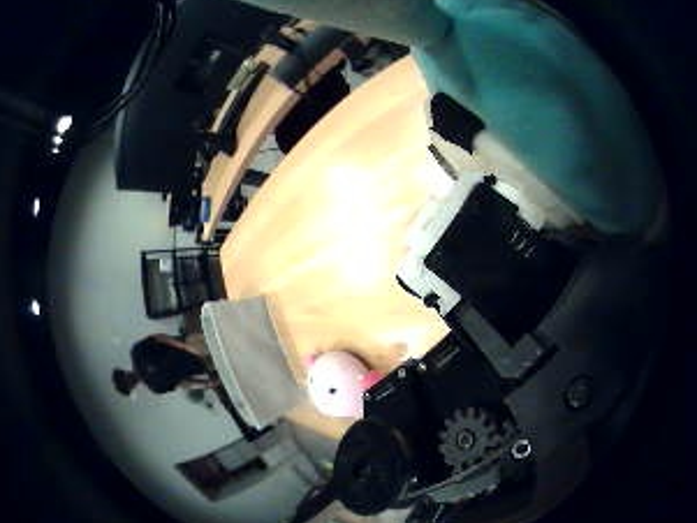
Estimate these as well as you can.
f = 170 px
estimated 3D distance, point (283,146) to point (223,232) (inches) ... 71.6
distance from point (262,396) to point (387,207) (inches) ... 19.4
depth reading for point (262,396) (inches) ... 12.9
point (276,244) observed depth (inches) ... 16.2
